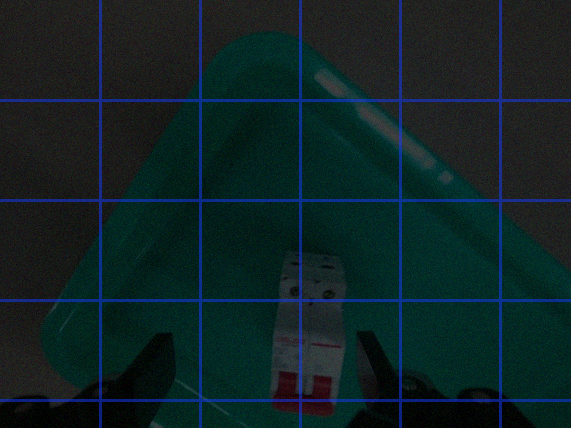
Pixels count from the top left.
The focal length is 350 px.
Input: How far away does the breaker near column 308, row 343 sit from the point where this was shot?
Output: 0.16 m
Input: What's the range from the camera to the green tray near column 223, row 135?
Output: 0.20 m
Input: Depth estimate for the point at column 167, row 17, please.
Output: 0.19 m
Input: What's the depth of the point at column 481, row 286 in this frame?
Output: 0.22 m
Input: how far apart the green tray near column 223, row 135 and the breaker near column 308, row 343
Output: 0.13 m
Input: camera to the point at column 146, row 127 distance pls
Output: 0.21 m
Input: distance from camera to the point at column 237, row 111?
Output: 0.20 m
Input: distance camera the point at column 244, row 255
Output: 0.23 m
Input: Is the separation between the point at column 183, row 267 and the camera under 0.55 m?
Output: Yep
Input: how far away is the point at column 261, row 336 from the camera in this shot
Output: 0.25 m
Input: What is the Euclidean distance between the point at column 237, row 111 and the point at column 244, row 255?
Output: 0.09 m
